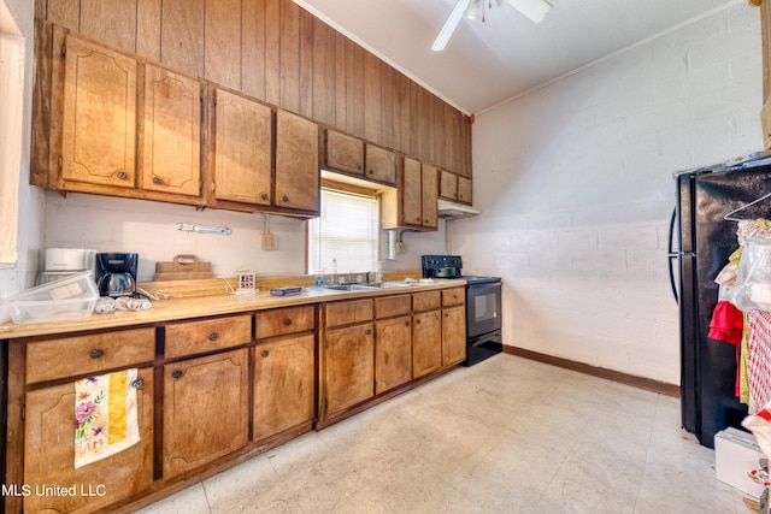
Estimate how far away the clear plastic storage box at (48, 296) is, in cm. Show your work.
Edges: (10, 317), (98, 291)
Physical span ≈ 38.9 cm
Span in the image = √((98 - 10)² + (317 - 291)²) = 92 px
Focal length ≈ 280 px
Distance = focal length · physical span / span in the image = 280 · 38.9 / 92 = 118.4 cm
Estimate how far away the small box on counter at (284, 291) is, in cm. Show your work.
Edges: (269, 292), (302, 290)
Physical span ≈ 23.3 cm
Span in the image = √((302 - 269)² + (292 - 290)²) = 33 px
Distance = focal length · physical span / span in the image = 280 · 23.3 / 33 = 197.7 cm
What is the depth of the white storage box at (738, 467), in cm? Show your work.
Edges: (740, 429), (742, 493)
Physical span ≈ 32.2 cm
Span in the image = √((742 - 740)² + (493 - 429)²) = 64 px
Distance = focal length · physical span / span in the image = 280 · 32.2 / 64 = 140.9 cm
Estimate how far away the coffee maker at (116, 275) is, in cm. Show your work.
Edges: (116, 252), (116, 298)
Physical span ≈ 25.3 cm
Span in the image = 298 - 252 = 46 px
Distance = focal length · physical span / span in the image = 280 · 25.3 / 46 = 154.0 cm
